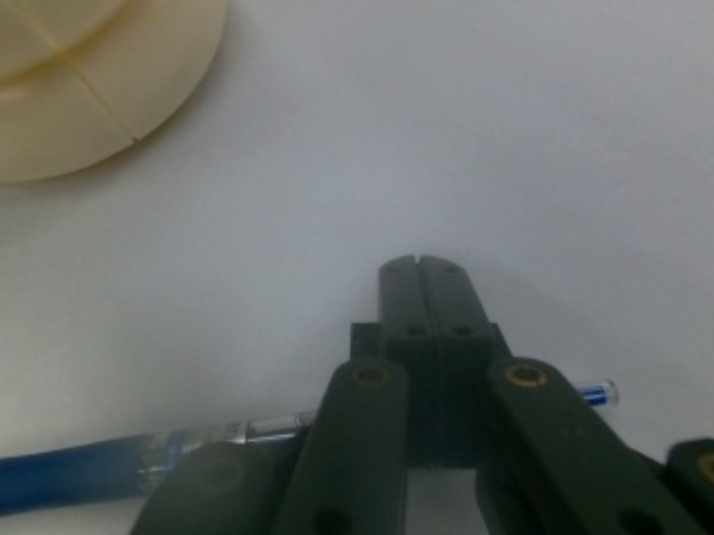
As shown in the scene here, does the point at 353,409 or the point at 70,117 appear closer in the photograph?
the point at 353,409

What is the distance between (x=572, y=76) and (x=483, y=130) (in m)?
0.031

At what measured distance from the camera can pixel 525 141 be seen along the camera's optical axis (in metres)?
0.126

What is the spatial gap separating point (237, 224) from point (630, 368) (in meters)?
0.099

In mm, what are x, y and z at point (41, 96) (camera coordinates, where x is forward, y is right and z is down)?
(104, -66, -36)

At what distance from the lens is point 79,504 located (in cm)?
9.8

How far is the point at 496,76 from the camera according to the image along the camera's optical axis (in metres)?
0.133

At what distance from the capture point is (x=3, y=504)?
0.096 m

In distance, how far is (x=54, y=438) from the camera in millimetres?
109

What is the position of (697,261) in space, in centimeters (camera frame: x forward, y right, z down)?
(11.2, 8.1, -0.1)

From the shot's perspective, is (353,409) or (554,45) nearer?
(353,409)

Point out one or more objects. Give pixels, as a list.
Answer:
- blue clear-barrelled ballpoint pen (59,475)

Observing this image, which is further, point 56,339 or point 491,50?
point 491,50

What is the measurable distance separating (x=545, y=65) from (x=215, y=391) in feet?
0.400

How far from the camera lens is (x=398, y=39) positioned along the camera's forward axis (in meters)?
0.140

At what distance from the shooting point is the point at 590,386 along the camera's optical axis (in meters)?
0.104

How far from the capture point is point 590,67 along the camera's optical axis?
132 millimetres
